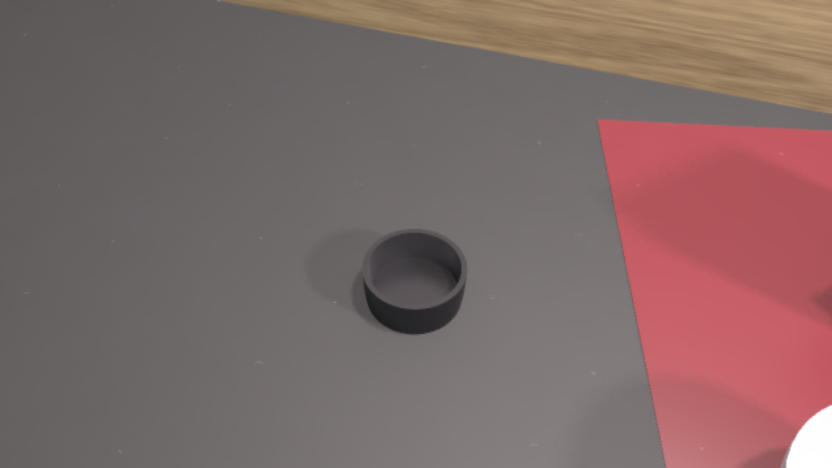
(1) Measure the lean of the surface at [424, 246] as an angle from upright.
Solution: 2 deg
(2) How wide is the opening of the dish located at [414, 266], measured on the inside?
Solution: 5.4 cm
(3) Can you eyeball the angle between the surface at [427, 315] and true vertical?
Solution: 0 deg
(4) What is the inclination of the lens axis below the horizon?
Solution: 47 deg
